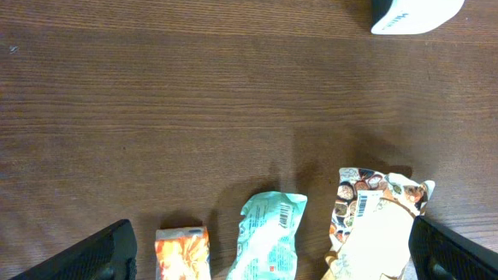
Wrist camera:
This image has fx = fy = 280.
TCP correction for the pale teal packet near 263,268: 1.2 centimetres to the left and 17.8 centimetres down
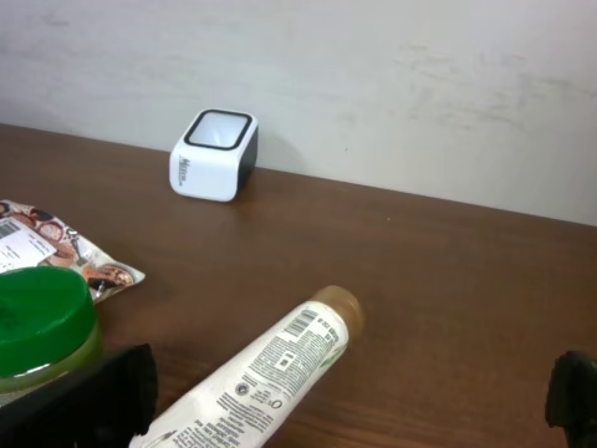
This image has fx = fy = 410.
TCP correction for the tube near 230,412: 6.8 centimetres to the left and 12.5 centimetres down
